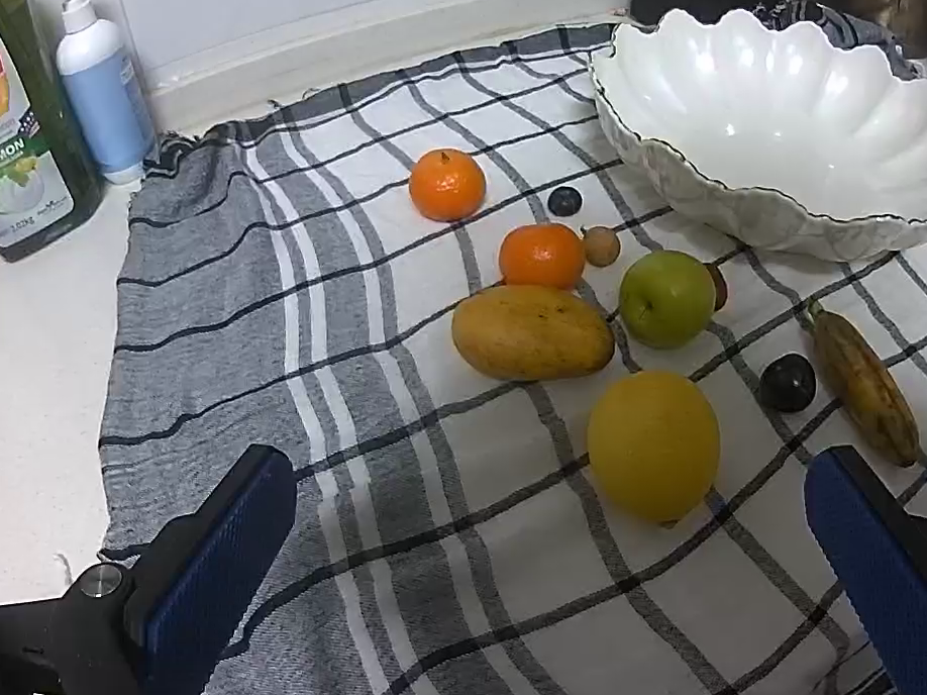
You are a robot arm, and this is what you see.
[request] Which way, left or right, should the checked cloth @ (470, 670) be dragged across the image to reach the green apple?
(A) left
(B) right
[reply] (B)
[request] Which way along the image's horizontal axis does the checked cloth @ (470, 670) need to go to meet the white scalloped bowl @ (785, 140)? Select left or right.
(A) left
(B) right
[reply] (B)
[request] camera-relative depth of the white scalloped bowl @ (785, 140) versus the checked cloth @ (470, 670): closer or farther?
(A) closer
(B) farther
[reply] (B)
